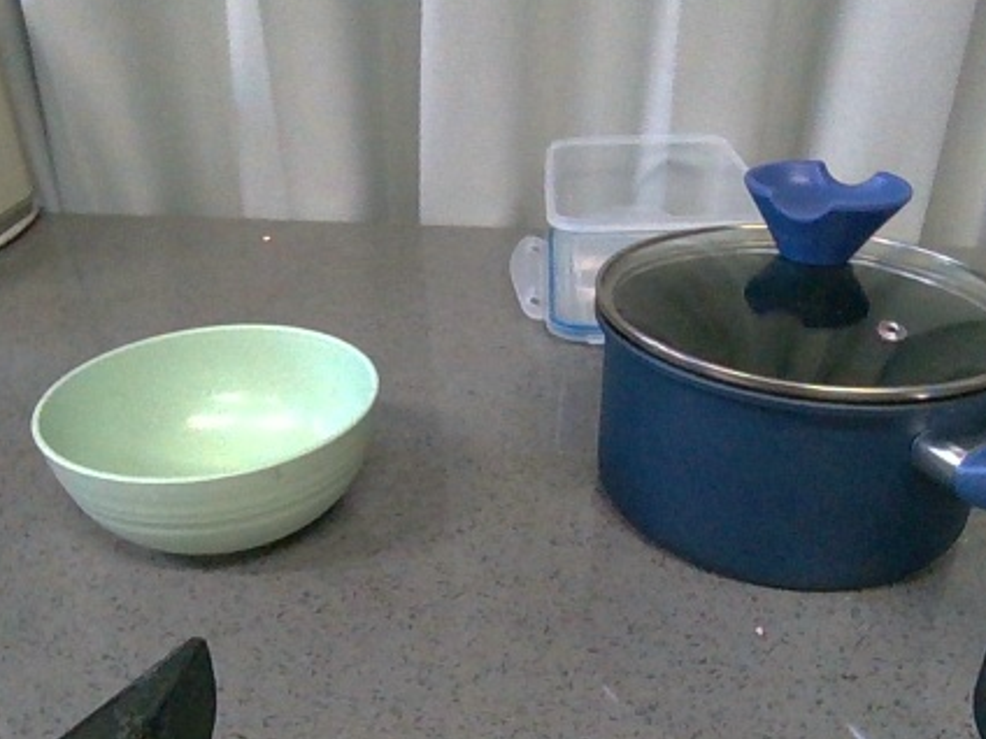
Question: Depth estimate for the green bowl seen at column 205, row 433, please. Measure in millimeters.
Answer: Approximately 423mm

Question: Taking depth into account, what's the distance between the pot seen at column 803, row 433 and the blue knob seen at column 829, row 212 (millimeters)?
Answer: Approximately 84mm

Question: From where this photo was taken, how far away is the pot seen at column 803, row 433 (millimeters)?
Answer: Approximately 309mm

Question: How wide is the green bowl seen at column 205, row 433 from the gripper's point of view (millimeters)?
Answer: Approximately 114mm

